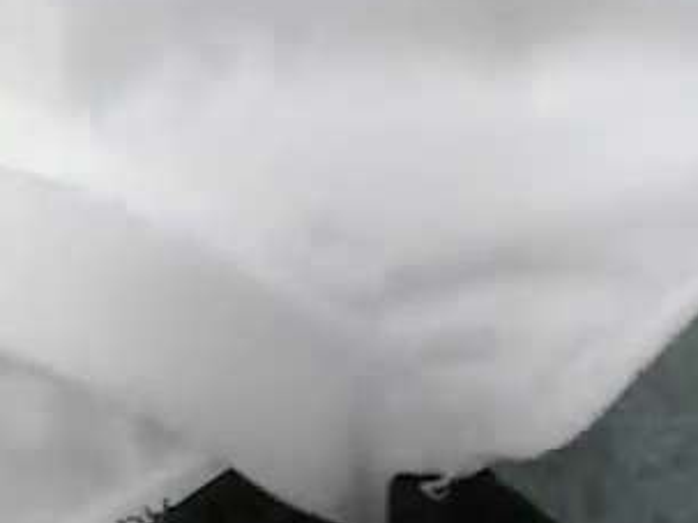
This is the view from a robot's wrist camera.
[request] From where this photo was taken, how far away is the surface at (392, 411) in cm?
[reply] 11.2
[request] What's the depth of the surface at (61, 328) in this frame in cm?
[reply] 11.1
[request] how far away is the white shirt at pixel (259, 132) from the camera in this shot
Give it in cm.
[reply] 10.2
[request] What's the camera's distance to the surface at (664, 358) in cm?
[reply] 11.2
